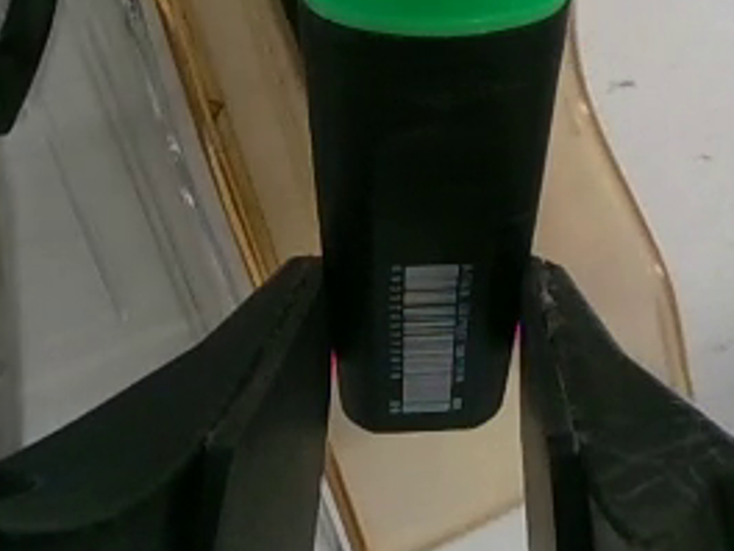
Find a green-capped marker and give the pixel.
<440, 15>
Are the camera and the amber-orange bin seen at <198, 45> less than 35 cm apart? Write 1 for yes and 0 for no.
1
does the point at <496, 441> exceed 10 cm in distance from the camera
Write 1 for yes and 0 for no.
1
